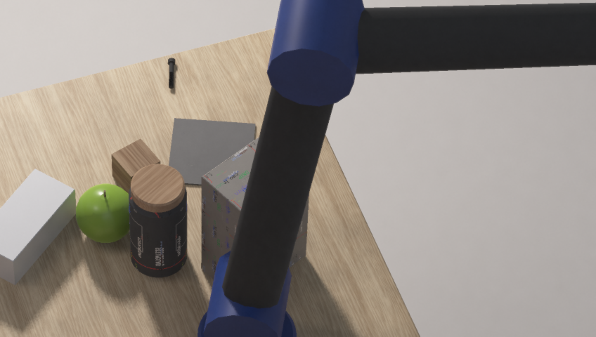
- How far is the bolt @ (x=171, y=72) from where the picture was taken? Measure in metres.
- 3.40 m
- What is the distance between the camera and the tile @ (x=205, y=145)? Measure in metres.
- 3.33 m
- The spot at pixel (x=224, y=288) and the spot at pixel (x=127, y=20): which of them is farther from the lens?
- the spot at pixel (x=127, y=20)
- Tell me the distance between the box @ (x=32, y=222) and the spot at pixel (x=224, y=288). Measure in metres.
- 0.28 m
